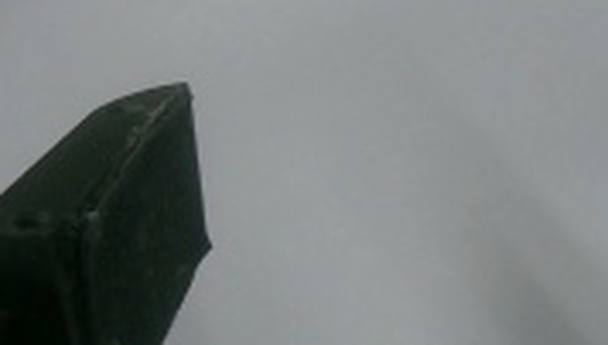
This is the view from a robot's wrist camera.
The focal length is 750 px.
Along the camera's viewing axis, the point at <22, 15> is 27.0 centimeters out.
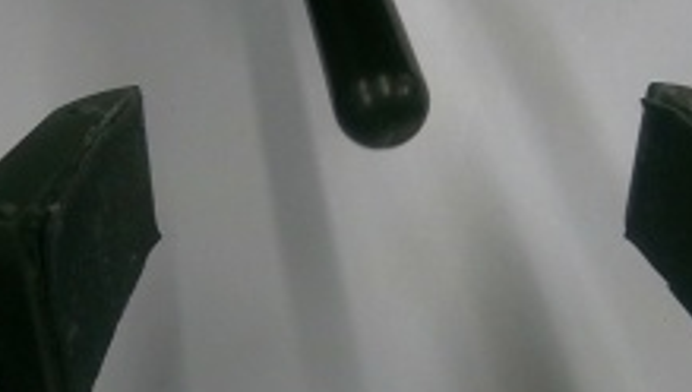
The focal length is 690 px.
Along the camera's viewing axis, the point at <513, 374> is 14.3 centimeters out.
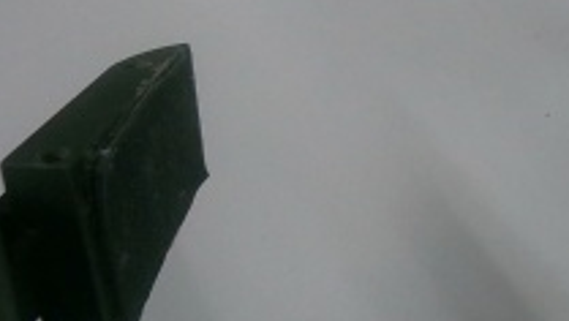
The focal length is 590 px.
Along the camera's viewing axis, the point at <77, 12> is 24.5 centimeters out.
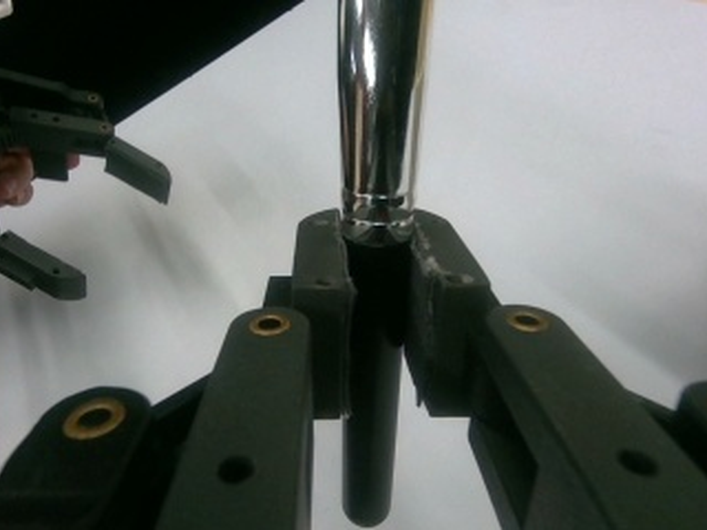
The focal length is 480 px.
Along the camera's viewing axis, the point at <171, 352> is 26.4 centimeters out.
